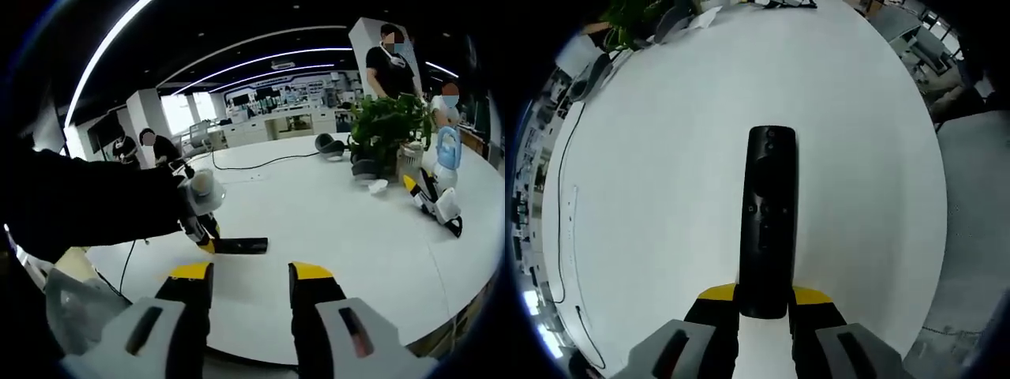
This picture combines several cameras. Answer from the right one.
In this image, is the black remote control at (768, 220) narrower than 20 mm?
No.
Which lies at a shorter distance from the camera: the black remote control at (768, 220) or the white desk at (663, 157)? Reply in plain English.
It looks like the black remote control is nearer.
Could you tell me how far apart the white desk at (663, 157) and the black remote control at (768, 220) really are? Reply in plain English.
About 122 mm apart.
